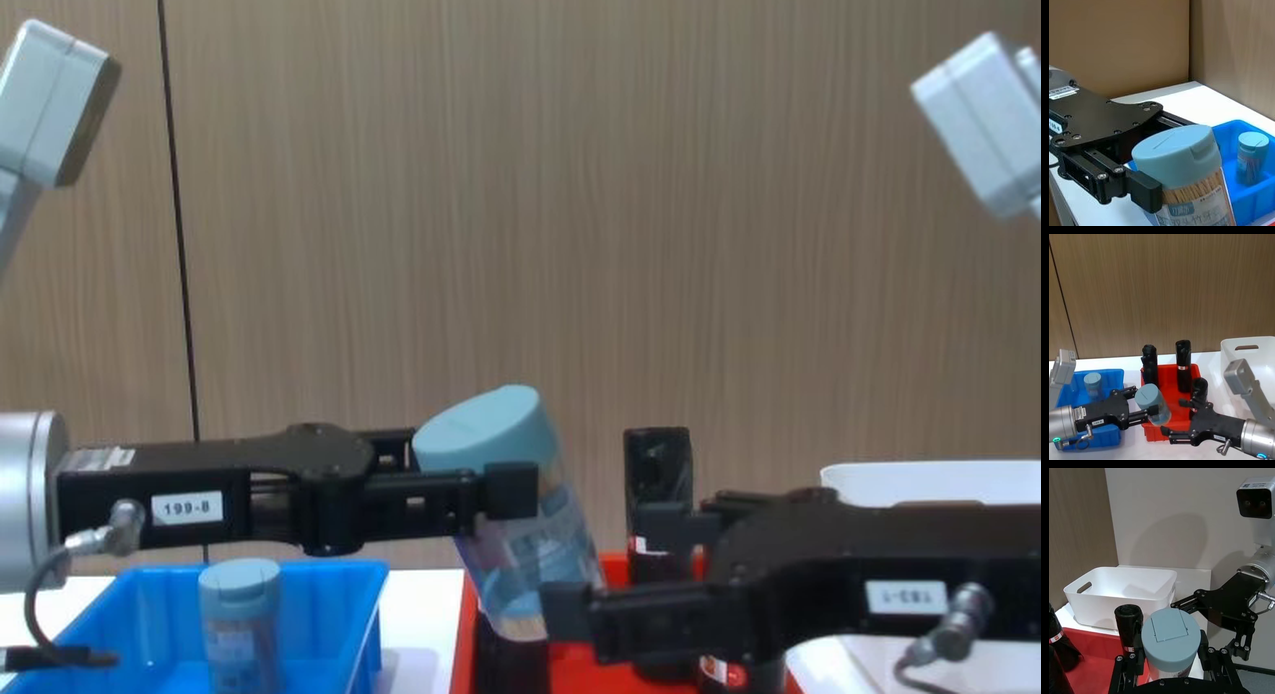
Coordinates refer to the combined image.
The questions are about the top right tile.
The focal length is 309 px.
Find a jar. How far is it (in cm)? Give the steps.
Position in the image: (1190, 198)
Edge pixels: (1157, 211), (1226, 187)
Apparent span = sqrt((1226 - 1157)^2 + (211 - 187)^2) = 73 px
Actual span: about 4.2 cm
Depth = focal length * actual span / apparent span = 309 * 4.2 / 73 = 17.8 cm
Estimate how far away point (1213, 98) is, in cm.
84.1
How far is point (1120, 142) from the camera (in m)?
0.201
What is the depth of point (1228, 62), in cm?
80.5
